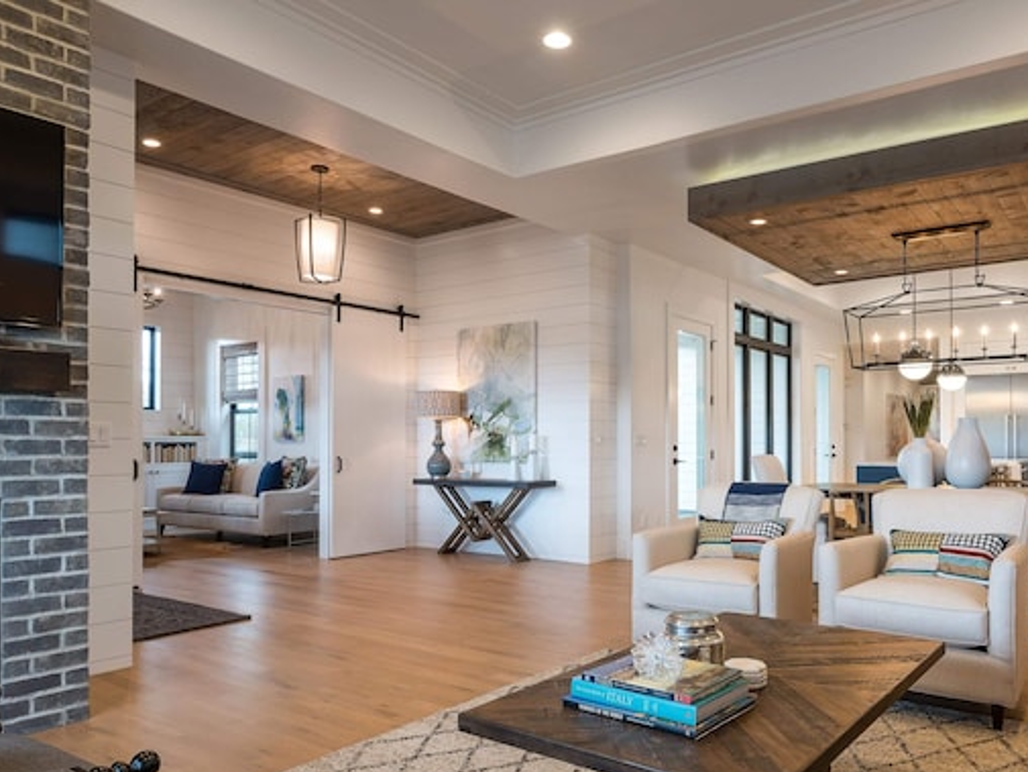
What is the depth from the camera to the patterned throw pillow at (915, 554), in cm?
363.1
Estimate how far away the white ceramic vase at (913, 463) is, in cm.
490.6
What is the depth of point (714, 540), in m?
4.174
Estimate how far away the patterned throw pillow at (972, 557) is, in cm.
336.3
